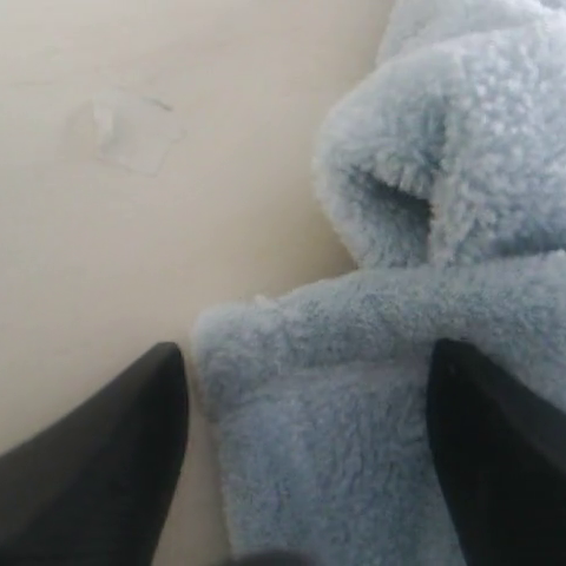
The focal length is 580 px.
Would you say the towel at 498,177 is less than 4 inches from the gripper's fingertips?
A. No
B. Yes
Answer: B. Yes
